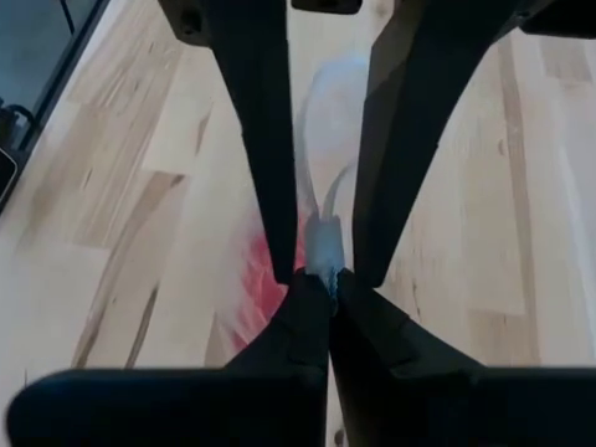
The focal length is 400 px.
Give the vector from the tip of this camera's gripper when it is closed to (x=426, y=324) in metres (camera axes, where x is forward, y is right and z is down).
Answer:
(0.177, 0.083, 0.053)

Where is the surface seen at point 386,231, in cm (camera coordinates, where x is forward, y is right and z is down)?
(9.4, 2.1, 0.2)

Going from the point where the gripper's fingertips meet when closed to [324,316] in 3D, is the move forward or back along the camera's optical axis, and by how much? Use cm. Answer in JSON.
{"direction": "back", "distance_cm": 3.4}

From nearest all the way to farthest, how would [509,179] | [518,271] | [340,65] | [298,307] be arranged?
[298,307], [518,271], [509,179], [340,65]

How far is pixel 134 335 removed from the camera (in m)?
0.276

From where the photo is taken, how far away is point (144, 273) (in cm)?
29.6

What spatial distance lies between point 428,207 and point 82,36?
0.376 m

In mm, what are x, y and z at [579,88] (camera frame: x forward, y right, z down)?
(387, 268, -128)

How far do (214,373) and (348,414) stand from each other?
5.7cm

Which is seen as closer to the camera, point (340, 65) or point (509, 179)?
point (509, 179)

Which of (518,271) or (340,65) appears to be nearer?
(518,271)

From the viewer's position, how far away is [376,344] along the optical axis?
0.065 metres

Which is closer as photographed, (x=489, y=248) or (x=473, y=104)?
(x=489, y=248)

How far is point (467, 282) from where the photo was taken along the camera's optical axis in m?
0.301

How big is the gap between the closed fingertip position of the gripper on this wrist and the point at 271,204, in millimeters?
32

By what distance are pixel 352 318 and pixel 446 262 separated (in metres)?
0.252

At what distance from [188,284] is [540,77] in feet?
1.244

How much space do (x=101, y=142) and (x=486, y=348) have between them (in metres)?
0.345

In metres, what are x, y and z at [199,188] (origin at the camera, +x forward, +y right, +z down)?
(0.328, -0.081, -0.029)

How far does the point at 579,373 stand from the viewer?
3.6 centimetres

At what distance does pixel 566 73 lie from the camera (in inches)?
15.57

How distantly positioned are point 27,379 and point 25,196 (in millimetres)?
144

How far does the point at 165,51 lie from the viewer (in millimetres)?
394

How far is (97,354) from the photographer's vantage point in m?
0.270

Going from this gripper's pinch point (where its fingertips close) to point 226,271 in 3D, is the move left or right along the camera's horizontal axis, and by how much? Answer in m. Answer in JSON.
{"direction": "left", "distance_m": 0.061}

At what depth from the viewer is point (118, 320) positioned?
28.0 centimetres

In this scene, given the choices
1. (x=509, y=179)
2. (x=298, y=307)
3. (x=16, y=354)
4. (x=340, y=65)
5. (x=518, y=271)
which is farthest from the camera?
(x=340, y=65)
